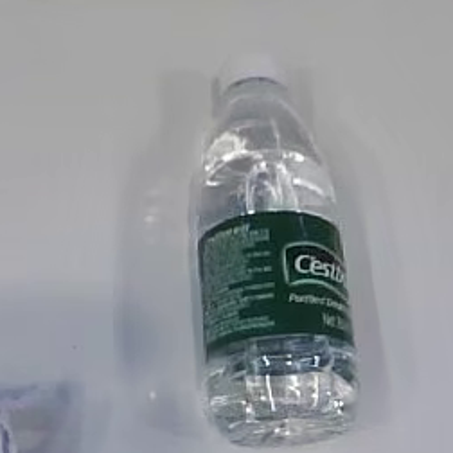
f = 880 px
Question: The bottle @ (270, 256) width? Measure in mm.
Answer: 58 millimetres

Question: Give the true size of the bottle @ (270, 256) along its longest axis. Measure in mm.
Answer: 172 millimetres

Question: what depth is the bottle @ (270, 256) at
Measure in mm.
Answer: 341 millimetres

